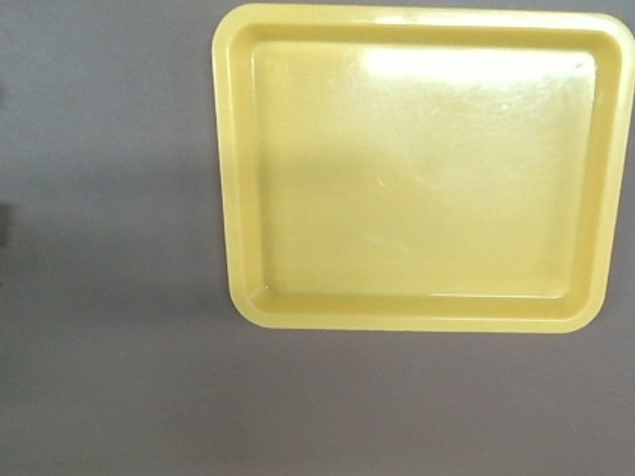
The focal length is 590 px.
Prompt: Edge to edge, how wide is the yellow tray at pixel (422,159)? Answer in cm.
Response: 33.3

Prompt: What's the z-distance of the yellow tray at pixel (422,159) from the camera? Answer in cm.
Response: 50.8

